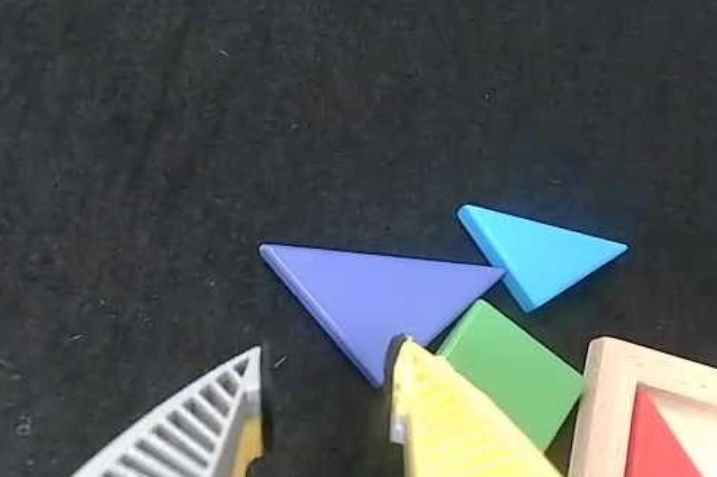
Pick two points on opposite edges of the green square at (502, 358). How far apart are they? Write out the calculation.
True span ~ 3.6 cm
Endpoints: (459, 319), (567, 418)
Span in pixels = sqrt((567 - 459)**2 + (418 - 319)**2) = 147 px
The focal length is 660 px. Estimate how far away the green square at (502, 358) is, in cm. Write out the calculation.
Distance = focal length * true span / span in pixels = 660 * 3.6 / 147 = 16.2 cm
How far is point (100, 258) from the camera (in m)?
0.18
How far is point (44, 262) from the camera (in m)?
0.18
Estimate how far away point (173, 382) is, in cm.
17.0
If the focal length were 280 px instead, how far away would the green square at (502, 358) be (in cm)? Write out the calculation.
Distance = focal length * true span / span in pixels = 280 * 3.6 / 147 = 6.9 cm
